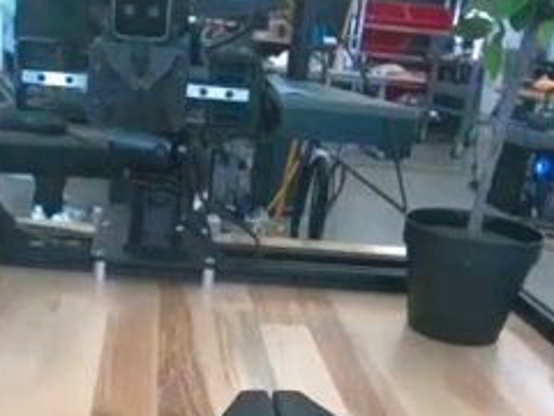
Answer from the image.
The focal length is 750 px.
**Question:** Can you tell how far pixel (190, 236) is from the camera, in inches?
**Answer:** 30

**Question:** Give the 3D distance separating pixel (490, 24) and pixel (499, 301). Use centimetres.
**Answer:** 23

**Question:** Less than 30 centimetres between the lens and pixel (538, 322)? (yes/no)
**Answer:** No

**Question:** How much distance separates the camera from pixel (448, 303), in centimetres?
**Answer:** 66

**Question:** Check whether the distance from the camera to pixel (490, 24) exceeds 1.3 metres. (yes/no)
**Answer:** No

